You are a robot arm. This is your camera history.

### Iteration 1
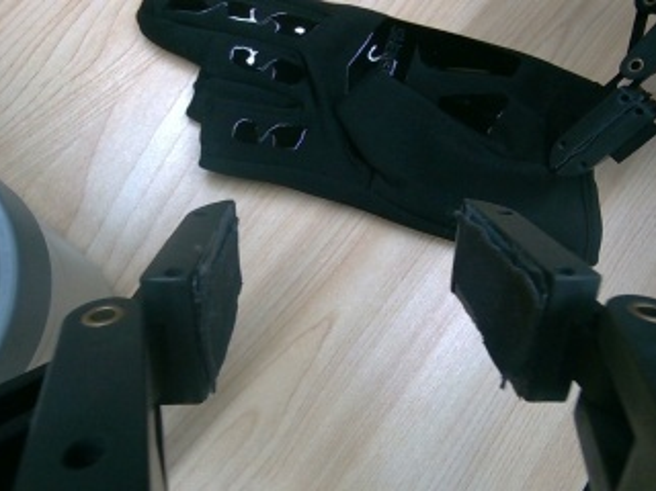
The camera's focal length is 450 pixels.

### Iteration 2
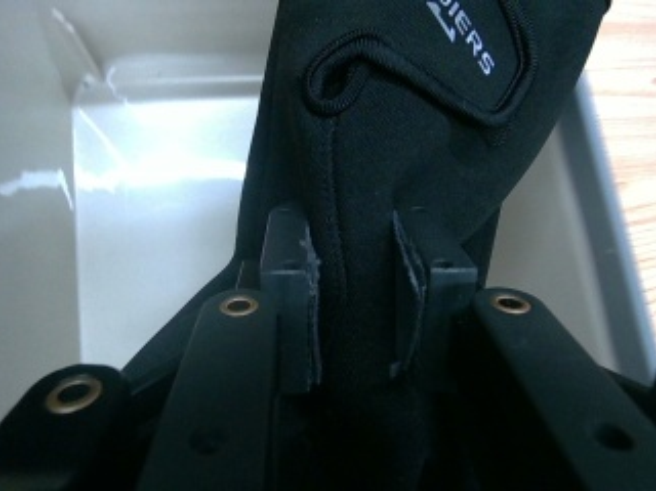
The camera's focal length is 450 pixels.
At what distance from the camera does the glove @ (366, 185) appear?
about 9.4 centimeters
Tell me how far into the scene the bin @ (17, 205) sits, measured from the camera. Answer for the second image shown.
about 14.2 centimeters
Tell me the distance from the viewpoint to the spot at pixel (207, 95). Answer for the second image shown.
about 21.3 centimeters
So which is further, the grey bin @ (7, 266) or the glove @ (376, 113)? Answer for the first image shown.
the glove
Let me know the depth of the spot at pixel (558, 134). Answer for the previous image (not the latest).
about 19.9 centimeters
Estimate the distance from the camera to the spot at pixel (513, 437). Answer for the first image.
about 18.3 centimeters
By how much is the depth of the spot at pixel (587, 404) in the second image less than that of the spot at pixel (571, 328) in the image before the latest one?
2.4 centimeters
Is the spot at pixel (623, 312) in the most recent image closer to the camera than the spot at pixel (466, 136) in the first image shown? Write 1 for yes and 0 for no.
1
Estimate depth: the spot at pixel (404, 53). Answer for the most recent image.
about 9.5 centimeters
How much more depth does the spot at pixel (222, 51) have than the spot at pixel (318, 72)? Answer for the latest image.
about 12.5 centimeters
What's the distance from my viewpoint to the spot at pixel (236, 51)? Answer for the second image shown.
about 21.6 centimeters
